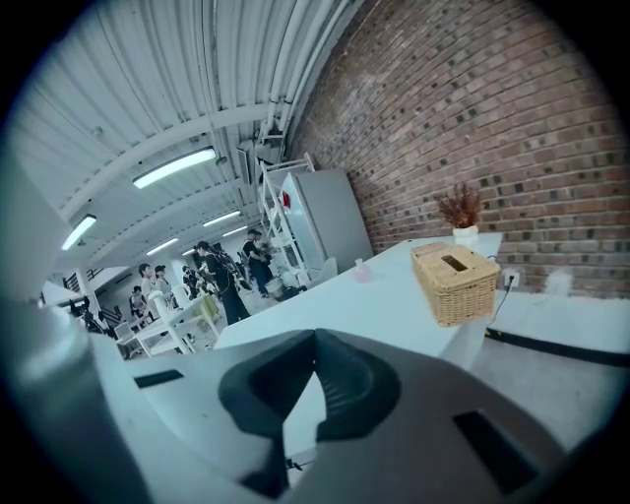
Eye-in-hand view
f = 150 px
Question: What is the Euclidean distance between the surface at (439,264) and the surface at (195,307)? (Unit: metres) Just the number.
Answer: 2.20

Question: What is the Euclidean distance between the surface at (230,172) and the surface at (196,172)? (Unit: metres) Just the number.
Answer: 0.74

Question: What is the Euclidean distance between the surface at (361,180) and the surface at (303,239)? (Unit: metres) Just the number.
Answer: 0.77

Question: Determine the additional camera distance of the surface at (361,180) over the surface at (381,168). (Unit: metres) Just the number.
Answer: 0.23

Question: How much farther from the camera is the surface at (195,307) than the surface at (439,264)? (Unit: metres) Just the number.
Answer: 1.17

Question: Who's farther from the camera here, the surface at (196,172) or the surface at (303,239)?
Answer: surface at (196,172)

